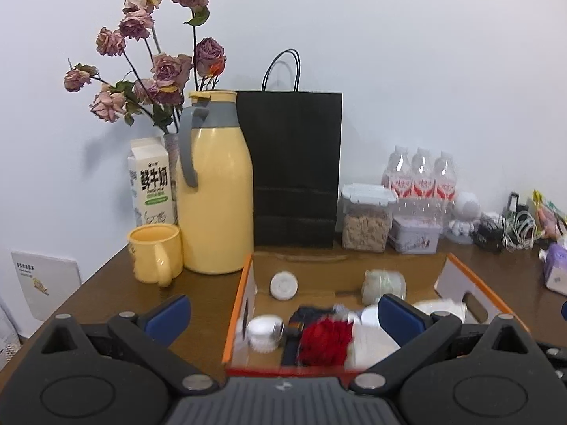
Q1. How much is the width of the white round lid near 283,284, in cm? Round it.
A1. Approximately 4 cm

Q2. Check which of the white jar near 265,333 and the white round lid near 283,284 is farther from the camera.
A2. The white round lid

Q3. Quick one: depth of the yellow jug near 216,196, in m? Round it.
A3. Approximately 0.46 m

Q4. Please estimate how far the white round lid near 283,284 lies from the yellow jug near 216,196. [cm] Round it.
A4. Approximately 17 cm

